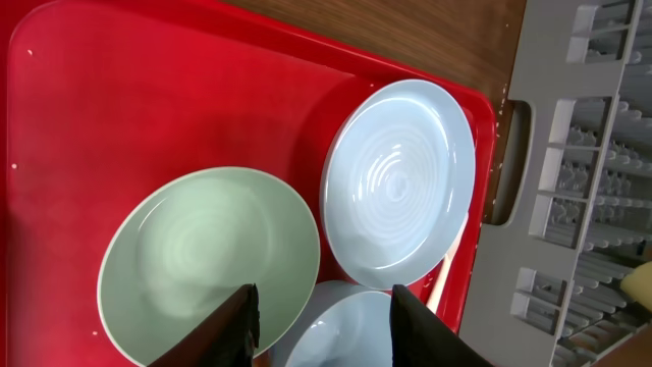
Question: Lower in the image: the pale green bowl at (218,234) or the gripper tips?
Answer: The gripper tips

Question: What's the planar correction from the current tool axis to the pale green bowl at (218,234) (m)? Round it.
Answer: Left: 0.07 m; down: 0.05 m

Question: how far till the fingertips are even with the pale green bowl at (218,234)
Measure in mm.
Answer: 111 mm

